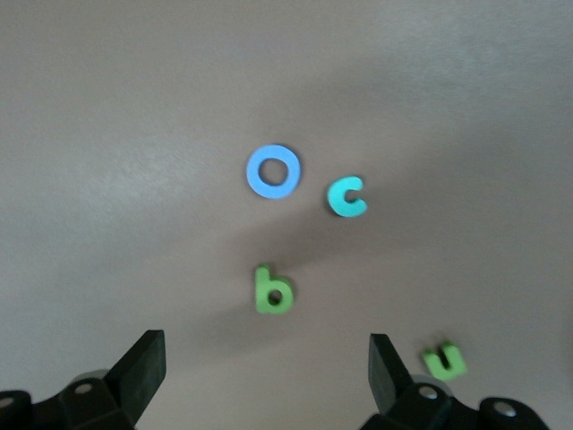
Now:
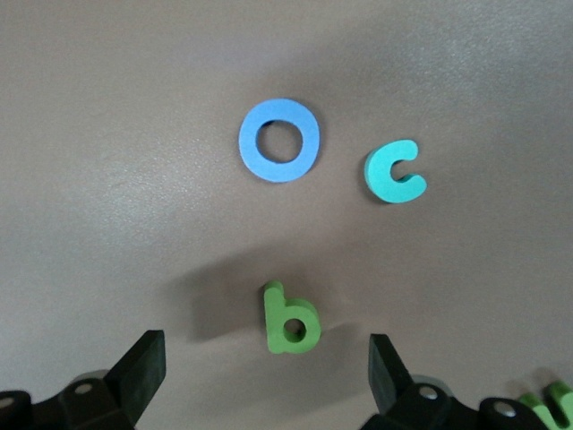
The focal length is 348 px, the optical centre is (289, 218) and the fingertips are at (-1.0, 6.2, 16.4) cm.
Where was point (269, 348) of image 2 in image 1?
[257, 308]
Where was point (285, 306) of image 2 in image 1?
[269, 280]
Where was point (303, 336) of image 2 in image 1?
[281, 301]
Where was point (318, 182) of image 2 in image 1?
[297, 199]
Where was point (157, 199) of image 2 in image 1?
[183, 201]
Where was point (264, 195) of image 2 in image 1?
[260, 205]
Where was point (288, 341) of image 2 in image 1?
[270, 304]
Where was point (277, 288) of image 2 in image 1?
[265, 268]
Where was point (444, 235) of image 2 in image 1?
[377, 239]
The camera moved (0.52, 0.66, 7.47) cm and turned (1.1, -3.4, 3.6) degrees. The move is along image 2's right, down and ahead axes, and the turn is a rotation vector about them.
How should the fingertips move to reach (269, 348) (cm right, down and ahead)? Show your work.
Match in image 1: (257, 308)
Lens distortion: small
Corrected for the turn = (257, 308) rotated by (-1.1, 3.4, -3.6) degrees = (284, 316)
Parallax in y = 316 - 348 = -32 px
Pixels from centre = 316 - 218 = 98 px
Depth = (focal length * move down - pixels from centre * move ahead) / parallax = (348 * 0.66 - 98 * 7.47) / (-32) = (229.68 - 732.06) / (-32) = -502.38 / (-32) = 15.7 cm
Right of the camera = (x - centre x) * depth / focal length = (269 - 289) * 15.7 / 348 = -0.9 cm
Down from the camera = (y - centre y) * depth / focal length = (348 - 218) * 15.7 / 348 = 5.9 cm
From the fingertips = (right, down, depth) - fingertips = (-0.9, 5.9, 15.7) - (-1.0, 6.2, 16.4) = (0.1, -0.3, -0.7) cm
Between the fingers? yes
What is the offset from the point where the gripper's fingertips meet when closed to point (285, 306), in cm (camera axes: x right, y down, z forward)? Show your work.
Match in image 1: (269, 280)
Lens distortion: small
Corrected for the turn = (269, 280) rotated by (-1.1, 3.4, -3.6) degrees = (294, 287)
Parallax in y = 287 - 306 = -19 px
Pixels from centre = 287 - 218 = 69 px
Depth = (focal length * move down - pixels from centre * move ahead) / parallax = (348 * 0.66 - 69 * 7.47) / (-19) = (229.68 - 515.43) / (-19) = -285.75 / (-19) = 15.0 cm
Right of the camera = (x - centre x) * depth / focal length = (285 - 289) * 15.0 / 348 = -0.2 cm
Down from the camera = (y - centre y) * depth / focal length = (306 - 218) * 15.0 / 348 = 3.8 cm
From the fingertips = (right, down, depth) - fingertips = (-0.2, 3.8, 15.0) - (-1.0, 6.2, 16.4) = (0.8, -2.4, -1.4) cm
Between the fingers? no
